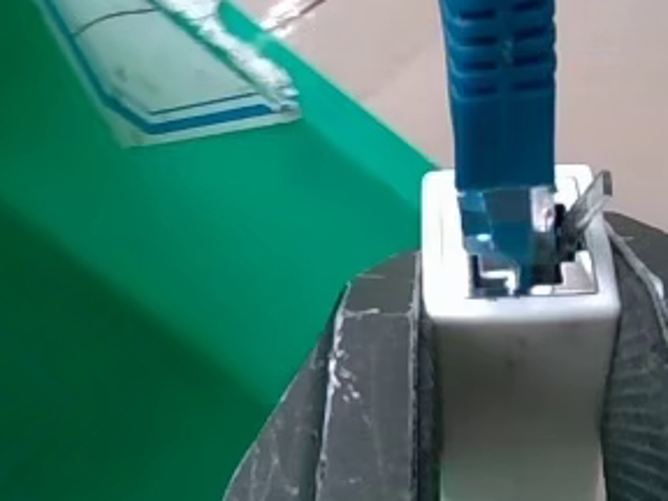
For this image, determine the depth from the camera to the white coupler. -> 8.7 centimetres
